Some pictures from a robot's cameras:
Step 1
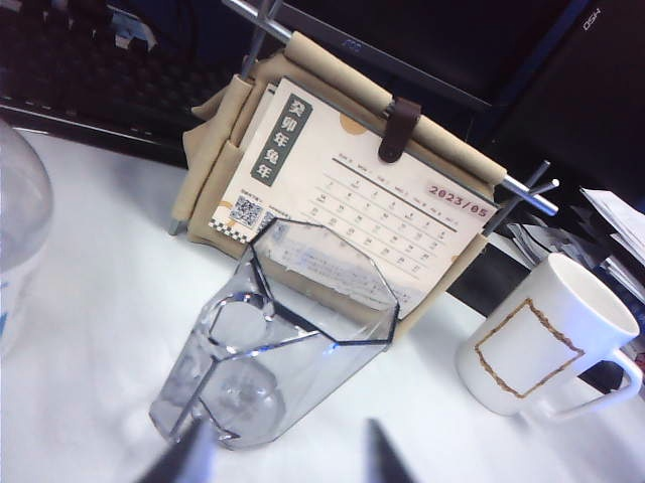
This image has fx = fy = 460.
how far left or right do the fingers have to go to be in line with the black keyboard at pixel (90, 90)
left by 7.2 inches

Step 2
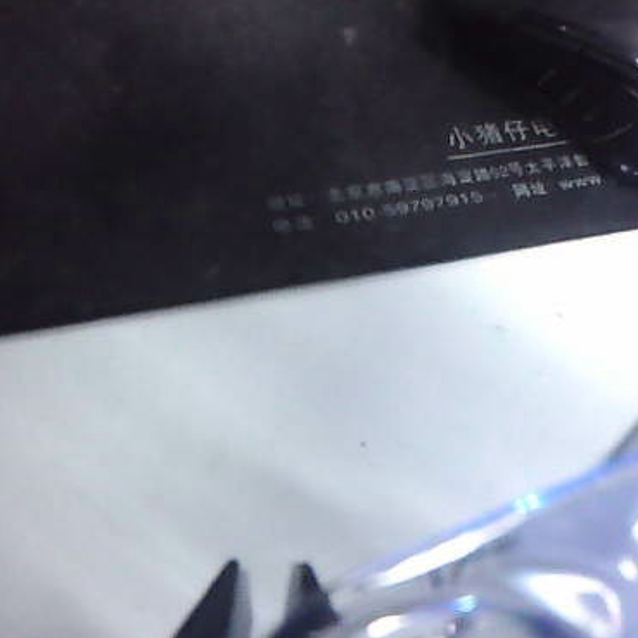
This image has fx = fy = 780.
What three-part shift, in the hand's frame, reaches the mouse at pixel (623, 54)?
right by 3.4 inches; up by 0.9 inches; forward by 6.3 inches

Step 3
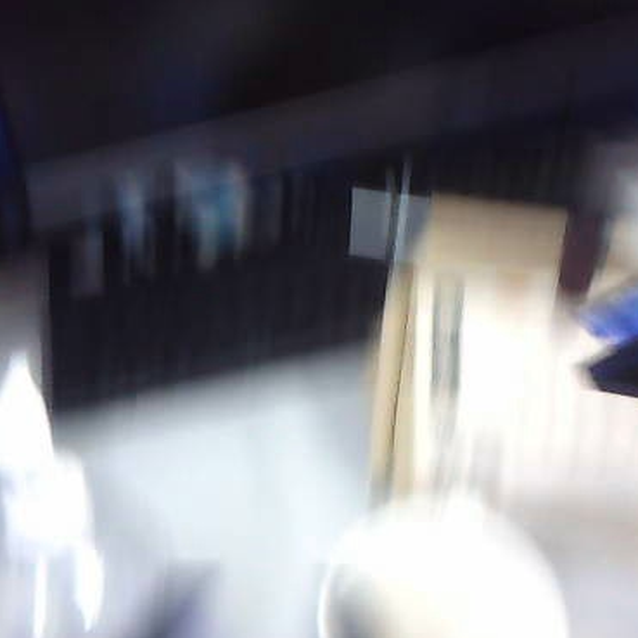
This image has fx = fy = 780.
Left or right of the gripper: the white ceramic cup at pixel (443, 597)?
right

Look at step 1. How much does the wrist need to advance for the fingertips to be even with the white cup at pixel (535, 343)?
8.1 inches

